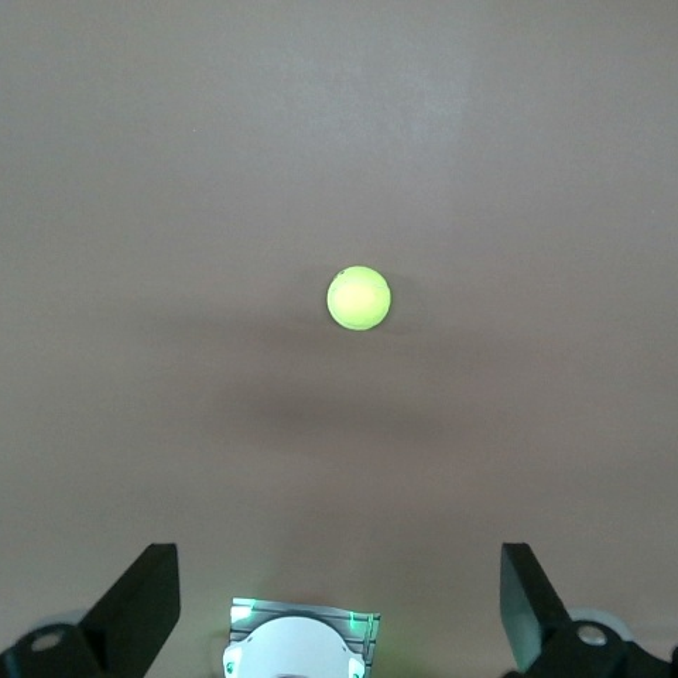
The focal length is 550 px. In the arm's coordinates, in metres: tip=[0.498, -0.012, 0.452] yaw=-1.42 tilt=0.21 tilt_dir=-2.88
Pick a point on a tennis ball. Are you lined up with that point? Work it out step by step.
Tennis ball: pixel (358, 293)
Where the gripper would land: (355, 287)
Offset right in the image ≈ 0.002 m
Offset up in the image ≈ -0.005 m
Image right, in the arm's axes = (cos(yaw), sin(yaw)) = (cos(-1.42), sin(-1.42)) = (0.150, -0.989)
Image up, in the arm's axes = (-sin(yaw), cos(yaw)) = (0.989, 0.150)
Move = offset right * image right + offset up * image up = 0.002 * (0.150, -0.989) + (-0.005) * (0.989, 0.150) = (-0.005, -0.003) m
New position = tip + move = (0.498, -0.012) + (-0.005, -0.003) = (0.493, -0.015) m
Distance to move = sqrt((-0.005)^2 + (-0.003)^2) = 0.006 m
Lined up (within 0.02 m)? 0.006 < 0.02, so yes
